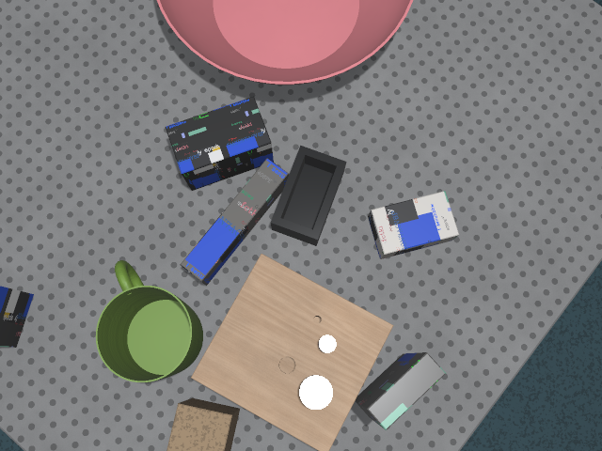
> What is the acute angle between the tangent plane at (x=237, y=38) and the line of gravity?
90 deg
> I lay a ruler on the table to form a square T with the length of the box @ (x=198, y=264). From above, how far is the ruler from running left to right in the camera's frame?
36 deg
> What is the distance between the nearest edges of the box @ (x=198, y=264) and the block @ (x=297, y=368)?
3 centimetres
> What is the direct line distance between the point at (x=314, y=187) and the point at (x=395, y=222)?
9 centimetres
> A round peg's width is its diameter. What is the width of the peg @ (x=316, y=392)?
3 centimetres
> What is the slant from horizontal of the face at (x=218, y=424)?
0 deg
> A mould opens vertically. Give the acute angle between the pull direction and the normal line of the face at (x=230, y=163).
90 deg
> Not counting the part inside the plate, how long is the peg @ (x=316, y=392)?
2 centimetres
